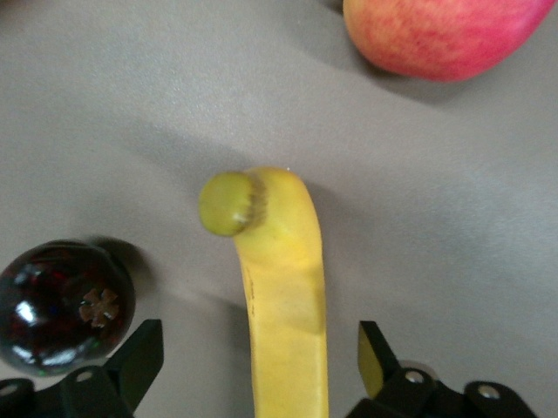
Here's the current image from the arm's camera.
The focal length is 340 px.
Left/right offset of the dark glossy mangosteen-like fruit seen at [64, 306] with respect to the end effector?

3 in to the left

